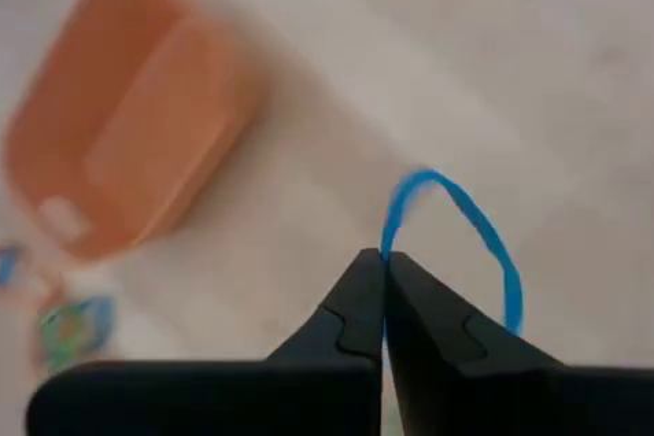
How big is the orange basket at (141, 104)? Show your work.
Actual size ≈ 16.0 cm
Edges: (44, 229), (200, 10)
Apparent size = √((200 − 44)² + (229 − 10)²) = 269 px
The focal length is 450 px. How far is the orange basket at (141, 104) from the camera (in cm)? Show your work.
Distance from the camera = focal length × actual size ÷ apparent size = 450 × 16.0 ÷ 269 = 26.8 cm
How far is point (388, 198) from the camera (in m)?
0.246
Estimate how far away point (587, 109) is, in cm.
21.3
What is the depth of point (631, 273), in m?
0.208
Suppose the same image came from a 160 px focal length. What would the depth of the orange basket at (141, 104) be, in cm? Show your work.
Distance from the camera = focal length × actual size ÷ apparent size = 160 × 16.0 ÷ 269 = 9.5 cm
